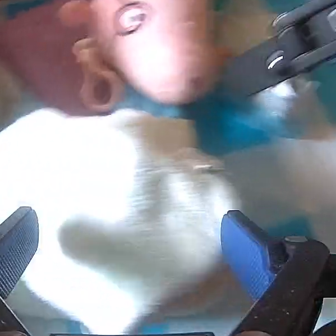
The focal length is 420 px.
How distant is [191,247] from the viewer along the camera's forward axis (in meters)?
0.15

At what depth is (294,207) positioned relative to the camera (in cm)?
26.8

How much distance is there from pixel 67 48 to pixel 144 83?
0.08 meters

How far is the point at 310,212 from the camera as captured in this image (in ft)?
0.88

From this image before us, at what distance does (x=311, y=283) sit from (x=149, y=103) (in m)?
0.18

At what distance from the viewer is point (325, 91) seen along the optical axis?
0.31 m

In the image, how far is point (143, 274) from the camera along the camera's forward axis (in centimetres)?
14.7

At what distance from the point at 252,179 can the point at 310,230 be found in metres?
0.05

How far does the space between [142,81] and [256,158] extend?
0.321 feet

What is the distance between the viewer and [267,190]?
0.27 meters

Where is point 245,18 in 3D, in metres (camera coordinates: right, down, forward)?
(0.067, -0.122, 0.330)

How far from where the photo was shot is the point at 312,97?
30.8cm

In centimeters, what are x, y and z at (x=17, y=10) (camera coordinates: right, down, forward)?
(-11.8, -12.4, 29.9)

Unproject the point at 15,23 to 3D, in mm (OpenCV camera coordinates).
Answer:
(-109, -102, 273)

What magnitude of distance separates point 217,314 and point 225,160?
10.0cm

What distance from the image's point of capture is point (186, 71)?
216 millimetres

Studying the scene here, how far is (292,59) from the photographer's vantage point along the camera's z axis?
0.15m
